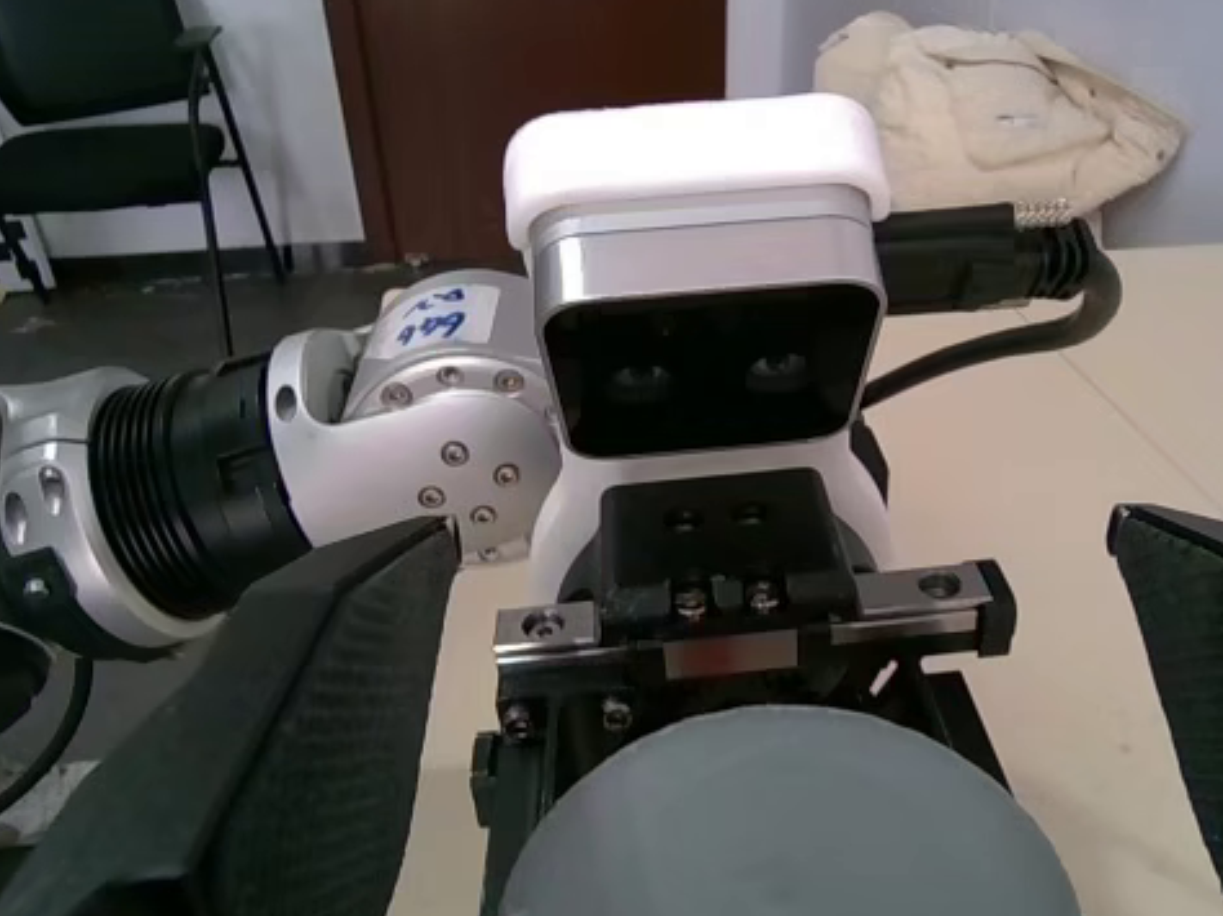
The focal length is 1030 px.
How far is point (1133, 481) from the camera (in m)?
0.50
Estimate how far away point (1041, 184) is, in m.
1.07
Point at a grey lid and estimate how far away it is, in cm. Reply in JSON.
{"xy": [772, 891], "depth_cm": 8.4}
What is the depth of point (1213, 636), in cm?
8.5
